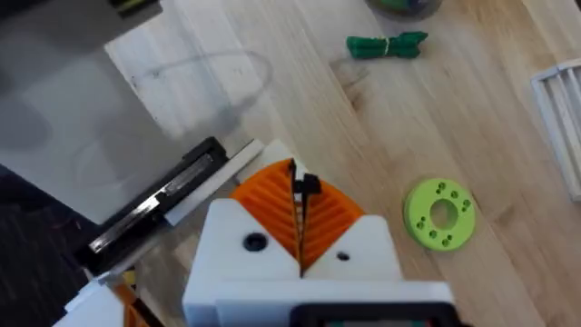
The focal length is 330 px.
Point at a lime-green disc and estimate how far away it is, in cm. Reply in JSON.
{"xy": [438, 190], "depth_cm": 41.1}
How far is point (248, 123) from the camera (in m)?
0.402
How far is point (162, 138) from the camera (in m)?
0.172
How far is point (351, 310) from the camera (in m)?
0.101
